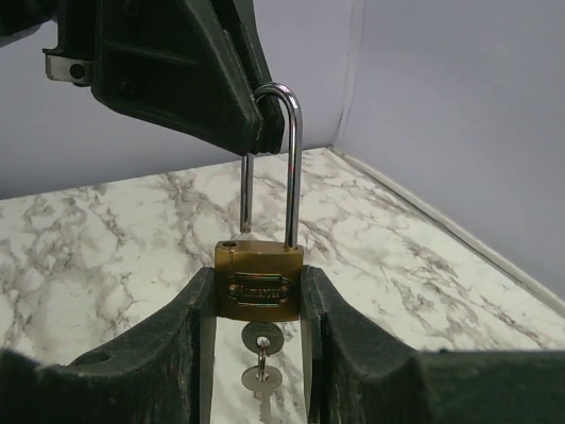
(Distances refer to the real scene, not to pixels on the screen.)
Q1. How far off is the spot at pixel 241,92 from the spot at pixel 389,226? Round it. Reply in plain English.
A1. About 23 inches.

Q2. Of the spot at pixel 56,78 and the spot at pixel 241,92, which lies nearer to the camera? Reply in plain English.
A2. Pretty sure it's the spot at pixel 241,92.

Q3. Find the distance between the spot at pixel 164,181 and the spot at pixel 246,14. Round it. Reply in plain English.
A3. Around 24 inches, point to point.

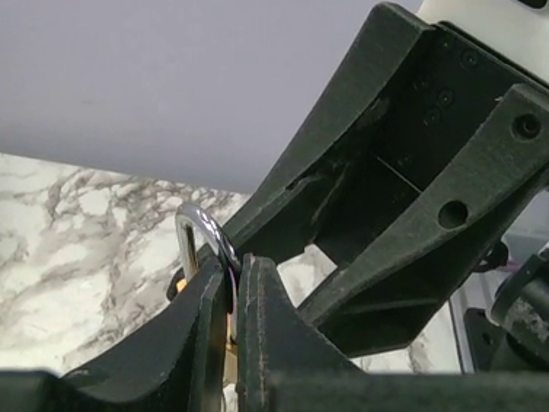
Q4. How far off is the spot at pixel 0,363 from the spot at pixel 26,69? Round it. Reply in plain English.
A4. About 16 inches.

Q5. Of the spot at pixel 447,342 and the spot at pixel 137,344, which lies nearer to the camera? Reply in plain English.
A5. Pretty sure it's the spot at pixel 137,344.

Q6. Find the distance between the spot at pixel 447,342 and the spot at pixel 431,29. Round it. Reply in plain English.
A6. Around 18 inches, point to point.

